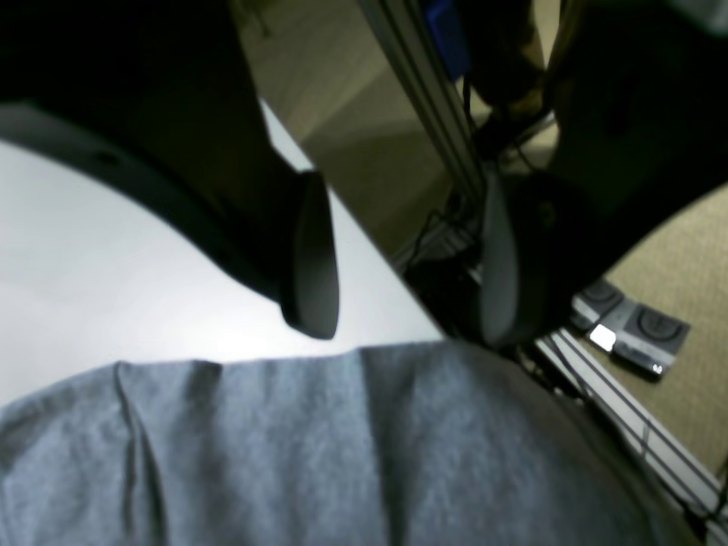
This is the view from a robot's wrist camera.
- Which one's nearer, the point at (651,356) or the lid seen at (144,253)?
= no lid in this image
- At which pixel can you see a metal frame rail, and how far away, in centimetres?
= (420,98), 71.5 cm
